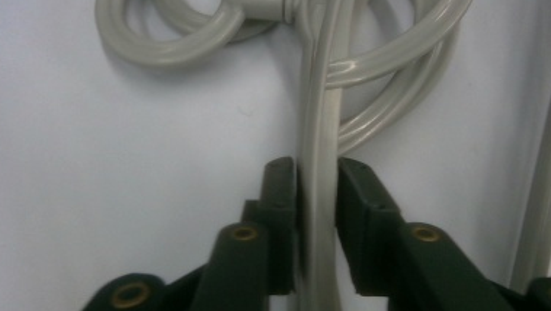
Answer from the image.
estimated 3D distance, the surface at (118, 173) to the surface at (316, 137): 0.08 m
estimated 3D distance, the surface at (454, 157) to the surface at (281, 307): 0.09 m
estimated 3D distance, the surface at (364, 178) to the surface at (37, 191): 0.12 m
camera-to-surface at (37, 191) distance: 0.12 m
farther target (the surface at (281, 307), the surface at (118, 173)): the surface at (118, 173)
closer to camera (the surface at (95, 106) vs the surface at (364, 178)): the surface at (364, 178)
